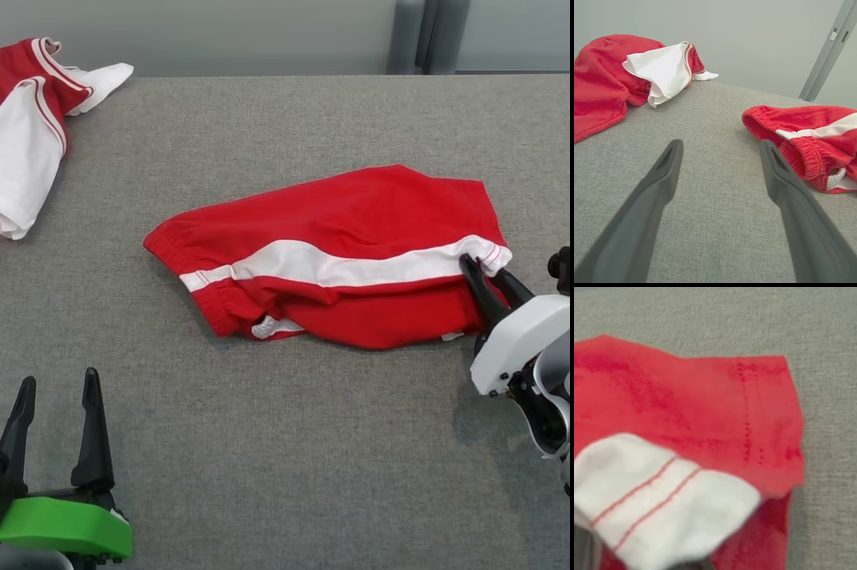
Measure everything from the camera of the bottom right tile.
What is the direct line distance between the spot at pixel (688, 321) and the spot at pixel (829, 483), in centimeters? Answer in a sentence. As the crow flies, the spot at pixel (688, 321) to the spot at pixel (829, 483) is 13.6 cm.
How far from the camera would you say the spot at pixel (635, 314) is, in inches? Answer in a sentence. The range from the camera to the spot at pixel (635, 314) is 11.2 in.
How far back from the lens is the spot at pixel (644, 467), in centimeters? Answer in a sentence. The distance between the lens and the spot at pixel (644, 467) is 8.9 cm.
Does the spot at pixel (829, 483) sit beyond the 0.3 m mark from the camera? no
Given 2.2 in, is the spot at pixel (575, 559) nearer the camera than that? no
